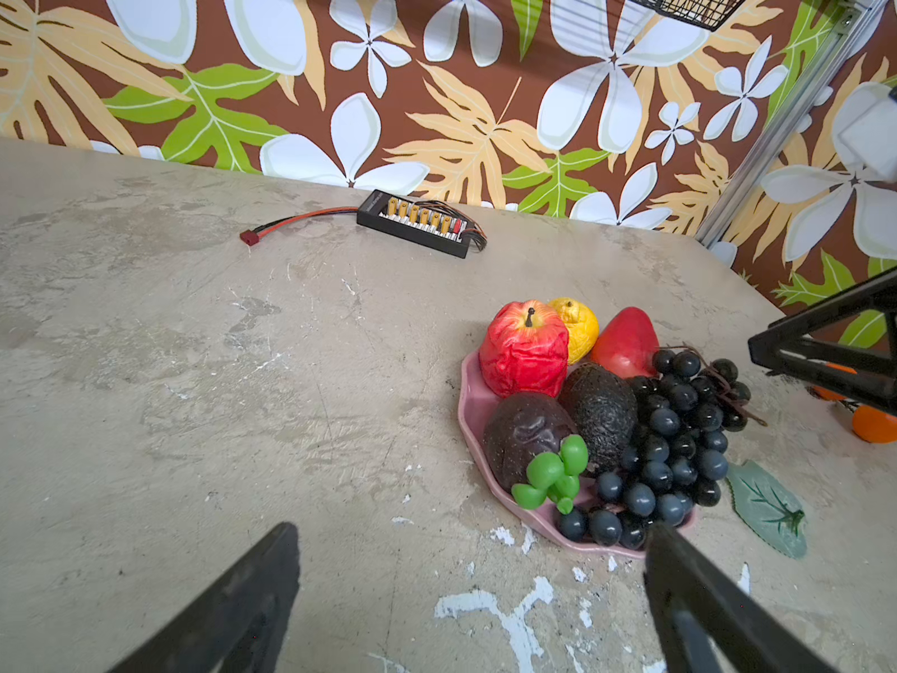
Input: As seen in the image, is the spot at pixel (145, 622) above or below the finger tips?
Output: below
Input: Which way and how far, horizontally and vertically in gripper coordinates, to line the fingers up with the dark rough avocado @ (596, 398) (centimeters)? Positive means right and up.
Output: (8.6, -6.9)
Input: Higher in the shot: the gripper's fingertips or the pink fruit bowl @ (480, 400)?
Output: the pink fruit bowl @ (480, 400)
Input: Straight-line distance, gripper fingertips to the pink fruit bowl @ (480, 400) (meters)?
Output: 0.201
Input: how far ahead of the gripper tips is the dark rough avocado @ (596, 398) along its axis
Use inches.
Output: 6.0
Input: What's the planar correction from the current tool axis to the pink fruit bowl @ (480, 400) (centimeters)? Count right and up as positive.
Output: (0.7, -9.0)
